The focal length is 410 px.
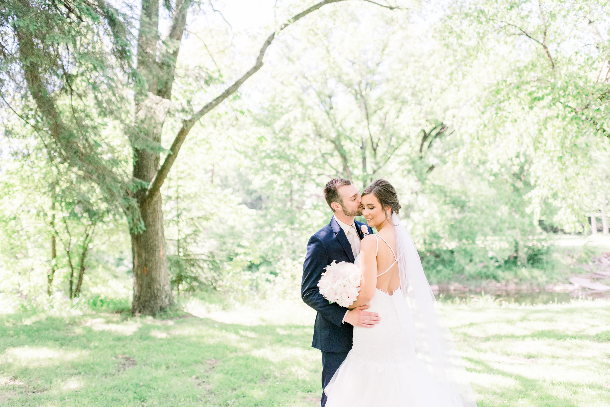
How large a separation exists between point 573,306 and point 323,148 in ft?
34.3

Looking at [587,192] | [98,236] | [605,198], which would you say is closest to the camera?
[587,192]

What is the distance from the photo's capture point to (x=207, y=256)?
1067 cm

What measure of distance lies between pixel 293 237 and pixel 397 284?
13.0 metres

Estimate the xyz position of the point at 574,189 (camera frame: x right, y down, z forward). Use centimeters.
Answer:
(494, -26, 750)

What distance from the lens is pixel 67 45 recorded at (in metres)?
5.18

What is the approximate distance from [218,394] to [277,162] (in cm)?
1226

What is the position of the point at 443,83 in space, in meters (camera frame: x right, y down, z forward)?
(3.22, -2.80, 9.48)

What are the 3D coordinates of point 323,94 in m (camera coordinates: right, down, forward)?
(0.75, -4.38, 16.34)

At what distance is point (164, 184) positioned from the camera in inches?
420

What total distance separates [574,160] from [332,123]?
1049cm

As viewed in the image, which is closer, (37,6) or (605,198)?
(37,6)

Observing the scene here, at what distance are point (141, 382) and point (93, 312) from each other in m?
4.28

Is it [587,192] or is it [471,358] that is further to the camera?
[587,192]

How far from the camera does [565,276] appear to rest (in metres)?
20.1

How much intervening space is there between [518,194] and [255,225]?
1244cm

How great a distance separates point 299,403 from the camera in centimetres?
425

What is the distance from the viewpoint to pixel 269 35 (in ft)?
26.7

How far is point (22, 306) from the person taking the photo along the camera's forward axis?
8555 millimetres

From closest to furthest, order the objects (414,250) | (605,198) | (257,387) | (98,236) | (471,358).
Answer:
(414,250)
(257,387)
(471,358)
(98,236)
(605,198)

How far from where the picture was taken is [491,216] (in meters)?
18.2

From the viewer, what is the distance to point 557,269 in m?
20.0

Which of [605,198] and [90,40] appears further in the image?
[605,198]
